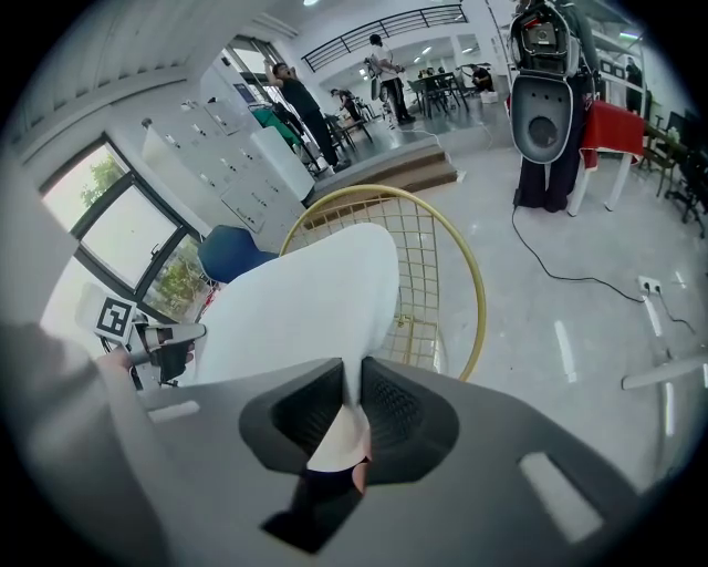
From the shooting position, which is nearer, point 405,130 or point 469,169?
point 469,169

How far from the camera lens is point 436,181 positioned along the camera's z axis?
1.379 metres

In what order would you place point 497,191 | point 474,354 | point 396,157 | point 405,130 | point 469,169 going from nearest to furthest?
point 474,354, point 497,191, point 469,169, point 396,157, point 405,130

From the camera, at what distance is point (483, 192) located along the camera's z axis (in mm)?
1098

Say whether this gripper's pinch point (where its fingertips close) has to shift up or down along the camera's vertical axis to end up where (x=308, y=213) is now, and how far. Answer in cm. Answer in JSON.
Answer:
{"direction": "up", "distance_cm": 21.8}

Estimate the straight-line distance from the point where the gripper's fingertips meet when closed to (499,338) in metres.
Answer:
0.858

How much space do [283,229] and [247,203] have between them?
1.562ft

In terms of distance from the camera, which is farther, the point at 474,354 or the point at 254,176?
the point at 254,176

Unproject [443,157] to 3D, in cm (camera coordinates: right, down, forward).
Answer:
(92.9, -126.6, 142.2)

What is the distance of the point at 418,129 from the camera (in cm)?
189.5

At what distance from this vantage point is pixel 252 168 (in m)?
1.372

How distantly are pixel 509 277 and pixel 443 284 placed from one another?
373mm

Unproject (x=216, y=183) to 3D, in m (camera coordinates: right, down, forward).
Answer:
(-1.143, -0.783, 1.039)

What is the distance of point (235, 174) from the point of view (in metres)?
1.197

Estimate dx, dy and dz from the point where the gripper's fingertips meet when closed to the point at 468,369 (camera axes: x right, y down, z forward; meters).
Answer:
(0.190, 0.094, 0.114)

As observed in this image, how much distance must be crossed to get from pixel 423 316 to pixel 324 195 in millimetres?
1856

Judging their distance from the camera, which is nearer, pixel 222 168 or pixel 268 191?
pixel 222 168

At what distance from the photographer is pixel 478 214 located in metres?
1.017

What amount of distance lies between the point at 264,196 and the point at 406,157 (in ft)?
5.217

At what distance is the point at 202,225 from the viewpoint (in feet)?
4.262

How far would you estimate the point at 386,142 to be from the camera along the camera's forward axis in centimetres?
205.7

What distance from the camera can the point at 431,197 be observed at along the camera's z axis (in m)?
1.346

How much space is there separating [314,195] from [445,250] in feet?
6.201

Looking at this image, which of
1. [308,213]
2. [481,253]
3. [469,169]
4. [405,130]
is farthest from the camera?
[405,130]

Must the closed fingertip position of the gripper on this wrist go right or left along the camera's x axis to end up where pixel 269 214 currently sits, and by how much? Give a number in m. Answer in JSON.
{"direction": "left", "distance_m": 0.865}

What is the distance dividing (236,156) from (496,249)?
2.241 m

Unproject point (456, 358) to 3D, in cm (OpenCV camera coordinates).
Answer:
(46.4, 36.6, 65.6)
